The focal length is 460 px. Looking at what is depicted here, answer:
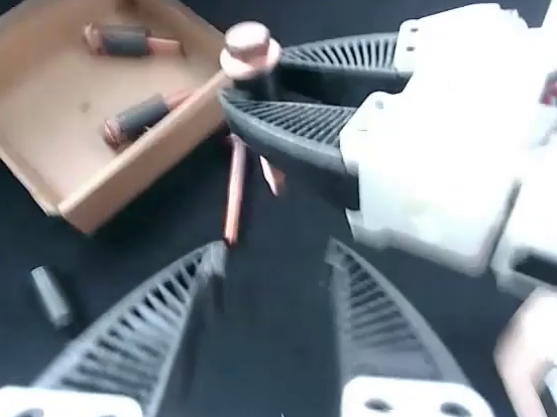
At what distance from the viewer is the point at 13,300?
284 mm

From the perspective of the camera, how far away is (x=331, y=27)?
0.391 metres

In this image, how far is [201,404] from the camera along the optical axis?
0.257 meters

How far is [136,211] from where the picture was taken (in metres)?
0.313

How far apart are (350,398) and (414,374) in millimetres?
14

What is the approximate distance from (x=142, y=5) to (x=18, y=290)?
0.772ft

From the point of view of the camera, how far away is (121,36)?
0.352m

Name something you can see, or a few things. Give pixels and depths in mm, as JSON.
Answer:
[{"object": "loose copper bolt", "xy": [235, 193], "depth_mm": 301}, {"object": "loose sleeve", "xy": [51, 296], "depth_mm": 277}]

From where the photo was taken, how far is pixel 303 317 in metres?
0.279

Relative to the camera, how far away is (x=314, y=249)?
0.299 m

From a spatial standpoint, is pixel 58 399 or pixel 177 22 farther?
pixel 177 22

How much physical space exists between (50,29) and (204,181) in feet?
0.549

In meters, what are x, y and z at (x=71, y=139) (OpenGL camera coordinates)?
(-0.151, 0.050, -0.328)

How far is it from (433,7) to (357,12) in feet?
0.215

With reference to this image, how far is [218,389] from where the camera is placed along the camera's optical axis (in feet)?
0.855

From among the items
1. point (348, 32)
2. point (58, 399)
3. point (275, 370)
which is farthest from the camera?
point (348, 32)

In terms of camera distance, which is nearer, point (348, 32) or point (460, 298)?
point (460, 298)

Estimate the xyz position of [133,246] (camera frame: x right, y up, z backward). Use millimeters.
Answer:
(-96, -25, -301)
